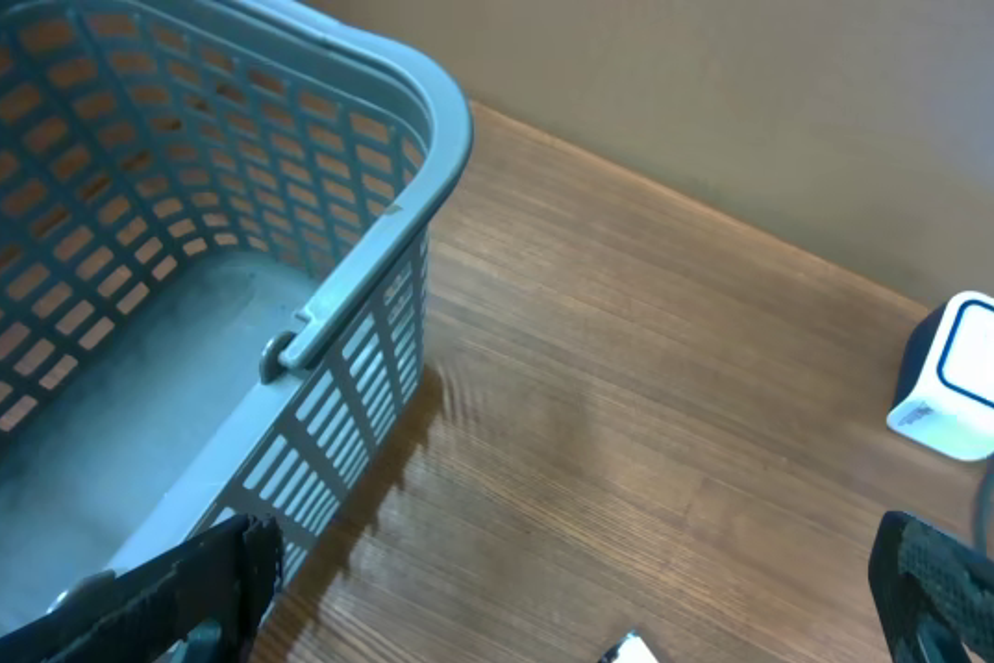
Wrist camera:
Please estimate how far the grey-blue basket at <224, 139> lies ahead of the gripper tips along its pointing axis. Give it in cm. About 35.7 cm
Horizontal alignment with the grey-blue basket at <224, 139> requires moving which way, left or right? Left
